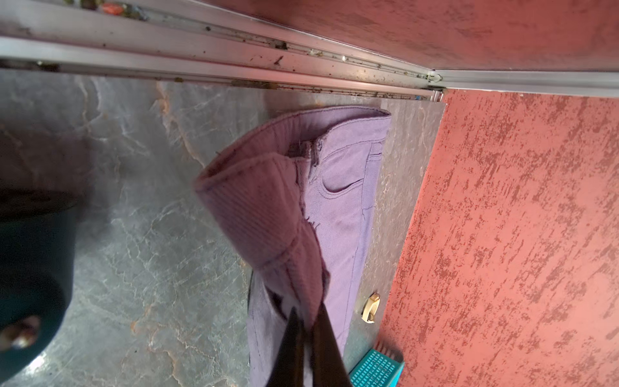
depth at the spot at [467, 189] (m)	0.518
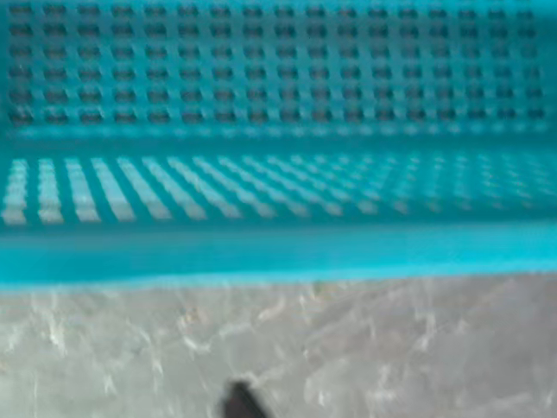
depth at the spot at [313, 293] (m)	0.287
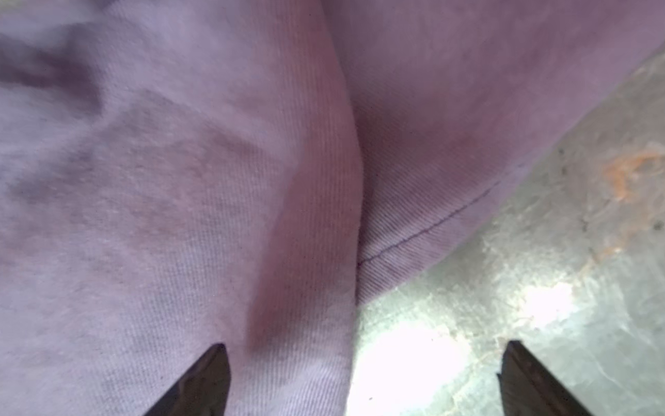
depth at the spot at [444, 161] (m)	0.118
